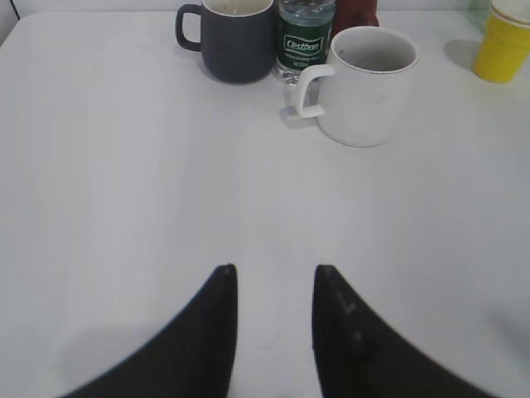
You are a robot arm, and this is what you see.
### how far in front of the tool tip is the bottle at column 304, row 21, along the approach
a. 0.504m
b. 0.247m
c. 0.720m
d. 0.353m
d.

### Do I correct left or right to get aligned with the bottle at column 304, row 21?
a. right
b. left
a.

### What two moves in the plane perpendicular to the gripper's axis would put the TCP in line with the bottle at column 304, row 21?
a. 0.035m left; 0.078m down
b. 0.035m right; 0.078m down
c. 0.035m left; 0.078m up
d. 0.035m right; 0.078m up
d.

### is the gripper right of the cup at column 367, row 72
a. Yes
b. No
b.

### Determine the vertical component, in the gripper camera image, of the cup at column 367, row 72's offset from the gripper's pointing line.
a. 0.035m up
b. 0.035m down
a.

